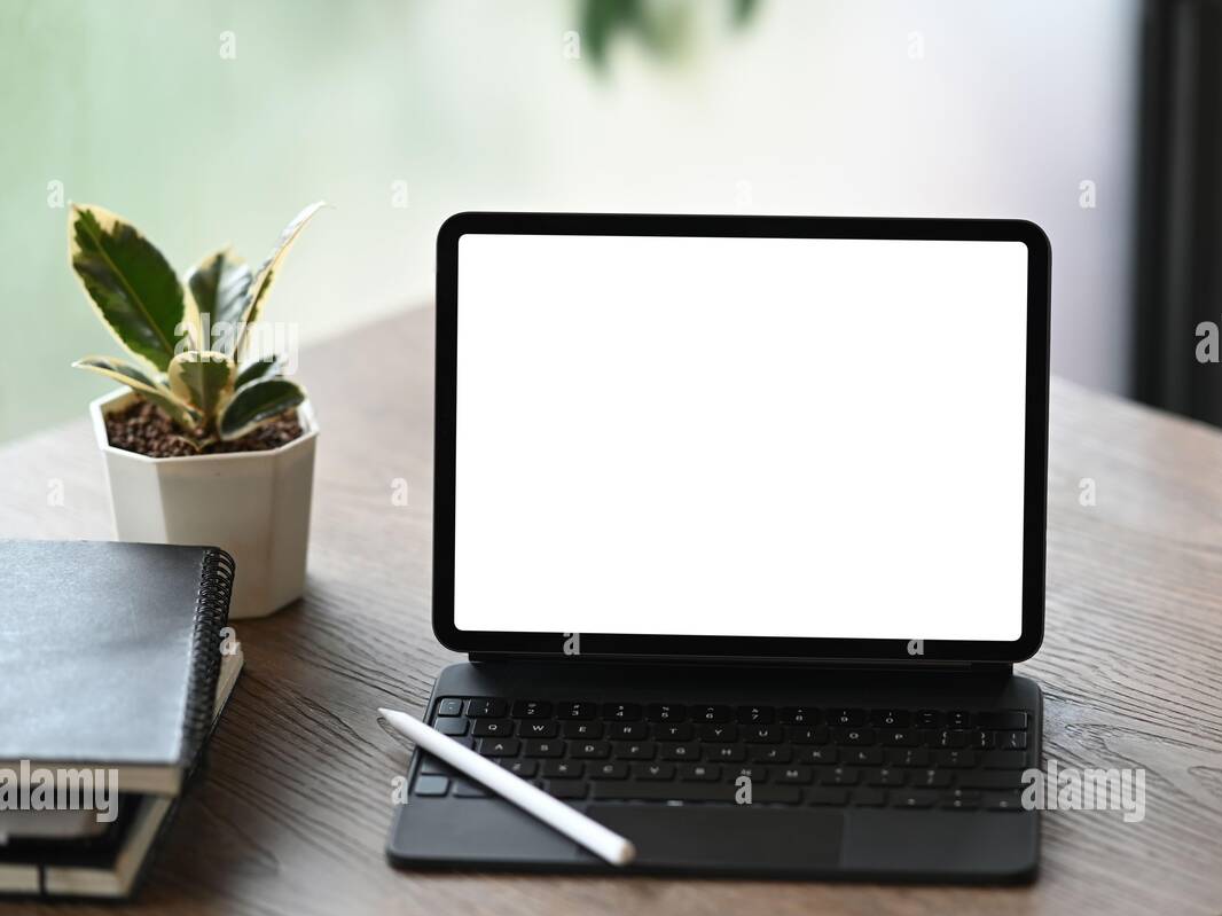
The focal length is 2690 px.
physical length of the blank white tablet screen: 23.8 cm
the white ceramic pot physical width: 9.9 cm
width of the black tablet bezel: 25.6 cm
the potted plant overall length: 19.4 cm
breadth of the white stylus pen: 1.0 cm
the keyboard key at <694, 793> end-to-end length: 8.2 cm
